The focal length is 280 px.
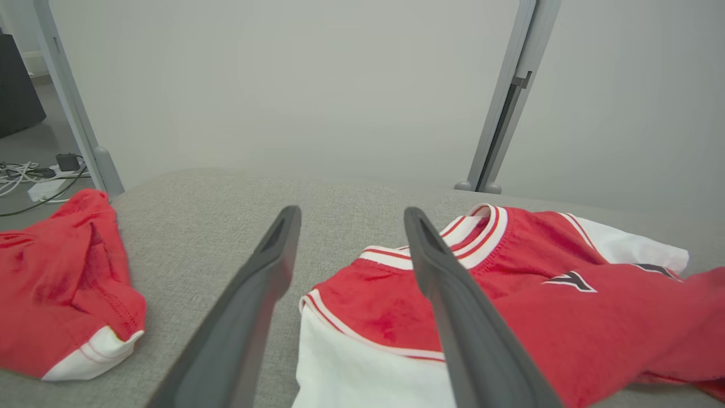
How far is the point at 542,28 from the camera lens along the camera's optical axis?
1.726 ft

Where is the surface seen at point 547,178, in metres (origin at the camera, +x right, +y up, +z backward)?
(0.463, 0.041, -0.682)

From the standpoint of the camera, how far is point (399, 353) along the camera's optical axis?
0.531 feet

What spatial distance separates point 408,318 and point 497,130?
0.605 meters

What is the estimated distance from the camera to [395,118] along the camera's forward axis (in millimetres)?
637

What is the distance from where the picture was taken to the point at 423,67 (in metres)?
0.577

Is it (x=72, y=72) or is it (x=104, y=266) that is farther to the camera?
(x=72, y=72)

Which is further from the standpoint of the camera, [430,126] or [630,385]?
[430,126]

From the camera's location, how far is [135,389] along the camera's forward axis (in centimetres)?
15.5

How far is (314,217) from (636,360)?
279mm

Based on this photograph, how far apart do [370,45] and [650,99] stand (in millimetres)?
610

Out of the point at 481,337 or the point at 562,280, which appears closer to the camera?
the point at 481,337

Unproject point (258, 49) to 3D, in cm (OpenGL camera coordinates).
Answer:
(-22.5, 31.6, -58.9)

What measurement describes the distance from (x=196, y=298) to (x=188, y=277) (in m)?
0.026

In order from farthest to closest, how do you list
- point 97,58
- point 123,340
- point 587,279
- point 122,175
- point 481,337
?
point 122,175 → point 97,58 → point 587,279 → point 123,340 → point 481,337

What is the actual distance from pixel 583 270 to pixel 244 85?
68.8 centimetres

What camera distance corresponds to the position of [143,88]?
65.8cm

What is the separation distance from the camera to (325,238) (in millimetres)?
278

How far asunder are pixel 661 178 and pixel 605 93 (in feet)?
0.944

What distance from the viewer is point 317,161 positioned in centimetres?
71.5

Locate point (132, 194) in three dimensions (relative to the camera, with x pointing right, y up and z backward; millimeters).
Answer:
(-306, 1, -356)

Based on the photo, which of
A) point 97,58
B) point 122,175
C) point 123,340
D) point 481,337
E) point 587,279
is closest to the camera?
point 481,337

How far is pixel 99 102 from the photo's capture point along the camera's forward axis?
2.263ft
